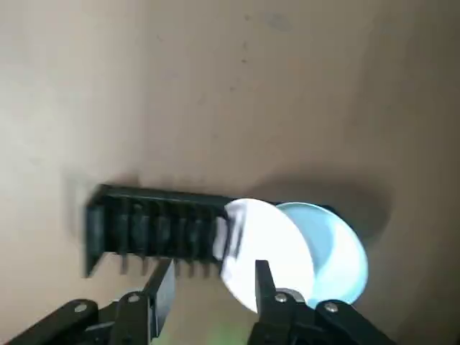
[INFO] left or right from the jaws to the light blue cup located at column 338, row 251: Right.
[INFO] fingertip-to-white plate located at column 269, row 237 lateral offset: Right by 67 millimeters.
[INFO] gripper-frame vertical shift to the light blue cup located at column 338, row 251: Down by 99 millimeters.
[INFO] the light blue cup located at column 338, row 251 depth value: 432 millimeters.
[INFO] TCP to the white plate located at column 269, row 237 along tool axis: 274 millimeters.
